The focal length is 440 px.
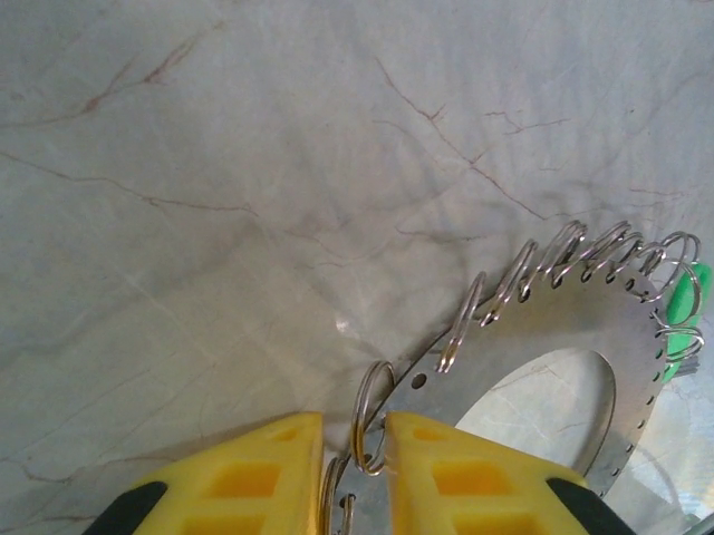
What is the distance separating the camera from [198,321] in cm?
7.3

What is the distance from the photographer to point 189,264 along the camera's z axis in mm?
69

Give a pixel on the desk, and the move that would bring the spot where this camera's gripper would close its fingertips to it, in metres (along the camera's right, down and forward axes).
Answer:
(224, 167), offset (-0.020, -0.051, -0.026)

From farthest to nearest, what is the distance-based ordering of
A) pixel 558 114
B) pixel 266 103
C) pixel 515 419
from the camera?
1. pixel 515 419
2. pixel 558 114
3. pixel 266 103

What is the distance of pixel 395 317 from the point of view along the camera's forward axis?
95mm

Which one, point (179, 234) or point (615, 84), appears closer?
point (179, 234)

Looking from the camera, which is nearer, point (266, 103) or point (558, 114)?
point (266, 103)

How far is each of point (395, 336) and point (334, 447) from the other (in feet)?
0.096

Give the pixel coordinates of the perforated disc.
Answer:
(557,323)

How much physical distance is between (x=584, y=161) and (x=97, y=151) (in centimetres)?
10.6

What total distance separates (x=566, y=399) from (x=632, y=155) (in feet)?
0.264

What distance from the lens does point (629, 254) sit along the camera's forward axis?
13.1cm

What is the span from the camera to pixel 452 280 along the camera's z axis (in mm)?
100

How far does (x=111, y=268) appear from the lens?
64 mm

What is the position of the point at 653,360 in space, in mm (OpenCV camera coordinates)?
(115, 35, 165)

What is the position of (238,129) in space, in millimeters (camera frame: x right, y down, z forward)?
(-17, -21, 66)

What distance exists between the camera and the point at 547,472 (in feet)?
0.215

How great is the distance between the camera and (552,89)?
9.5 cm

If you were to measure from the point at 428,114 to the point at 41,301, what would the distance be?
7.0 centimetres
